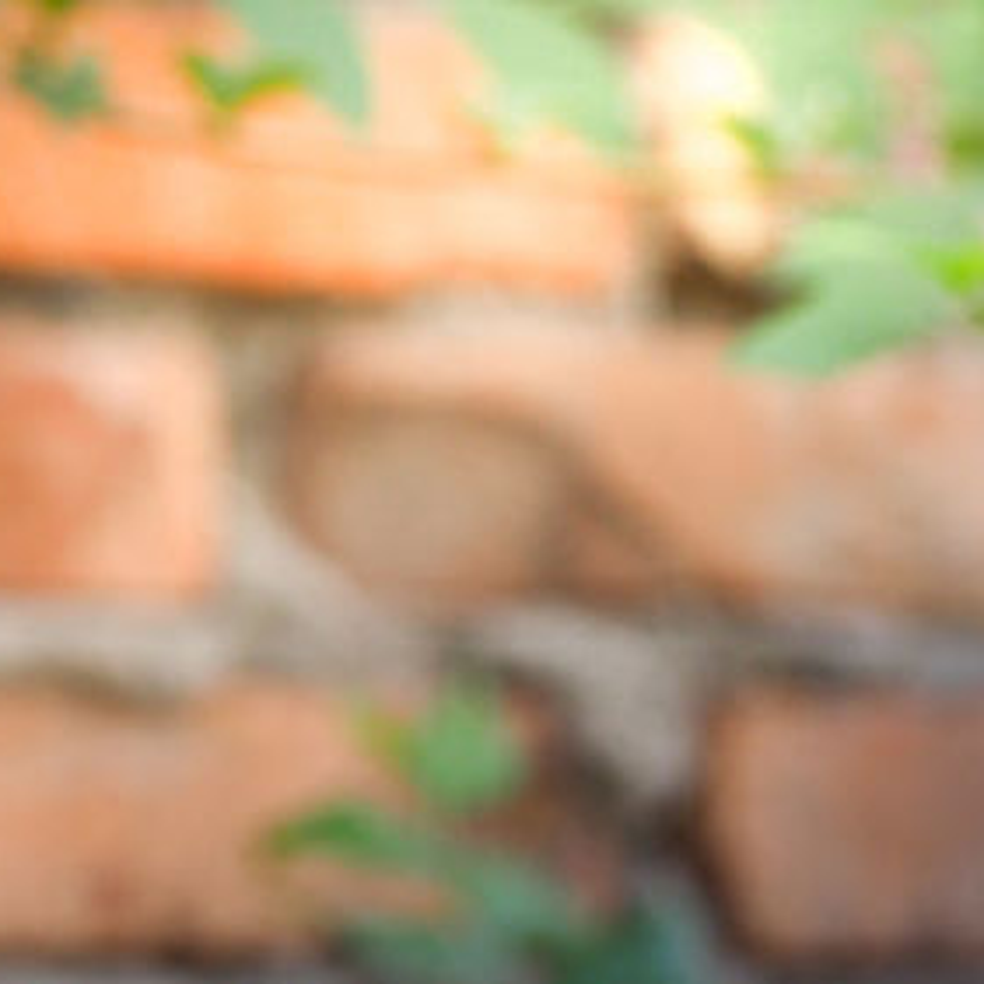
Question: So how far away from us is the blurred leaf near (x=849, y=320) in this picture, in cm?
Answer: 47.5

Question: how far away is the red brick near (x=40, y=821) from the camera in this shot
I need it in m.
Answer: 0.737

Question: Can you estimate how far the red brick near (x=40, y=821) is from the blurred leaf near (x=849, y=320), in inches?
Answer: 12.6

